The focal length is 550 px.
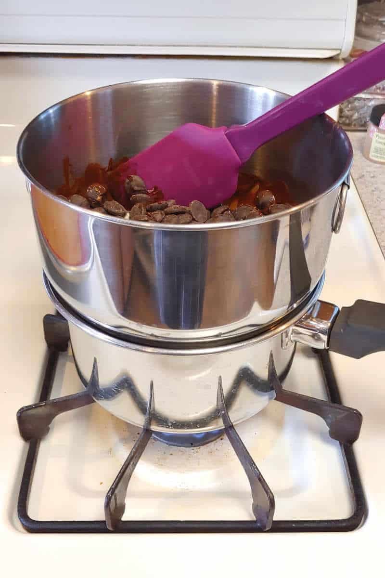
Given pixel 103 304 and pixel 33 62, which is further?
pixel 33 62

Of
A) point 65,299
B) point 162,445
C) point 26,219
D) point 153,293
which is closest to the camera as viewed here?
point 153,293

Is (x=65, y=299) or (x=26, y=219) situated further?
(x=26, y=219)

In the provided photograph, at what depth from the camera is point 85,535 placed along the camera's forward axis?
0.40 m

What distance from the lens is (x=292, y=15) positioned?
2.22 feet

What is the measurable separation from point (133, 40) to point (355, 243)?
0.38 meters

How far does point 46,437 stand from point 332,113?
61 centimetres

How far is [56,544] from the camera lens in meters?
0.40

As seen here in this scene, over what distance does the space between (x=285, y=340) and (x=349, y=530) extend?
0.15m

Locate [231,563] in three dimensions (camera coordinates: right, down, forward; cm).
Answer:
(3, 19, 39)

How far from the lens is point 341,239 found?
2.30 ft

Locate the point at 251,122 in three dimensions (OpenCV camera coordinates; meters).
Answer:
(0.05, -0.14, 0.47)

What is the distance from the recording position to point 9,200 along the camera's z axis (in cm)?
76

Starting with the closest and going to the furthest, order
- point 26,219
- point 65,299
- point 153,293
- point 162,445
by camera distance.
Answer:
point 153,293 → point 65,299 → point 162,445 → point 26,219

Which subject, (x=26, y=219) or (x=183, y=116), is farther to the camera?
(x=26, y=219)

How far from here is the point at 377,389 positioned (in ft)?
1.72

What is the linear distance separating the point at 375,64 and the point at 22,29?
480 millimetres

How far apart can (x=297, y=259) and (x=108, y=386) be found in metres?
0.19

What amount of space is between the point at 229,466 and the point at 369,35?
657mm

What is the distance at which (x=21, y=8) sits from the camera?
2.21 ft

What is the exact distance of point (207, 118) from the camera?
21.4 inches

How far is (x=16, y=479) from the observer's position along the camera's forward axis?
446 mm

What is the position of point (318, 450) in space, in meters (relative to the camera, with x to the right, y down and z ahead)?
(0.11, 0.14, 0.49)
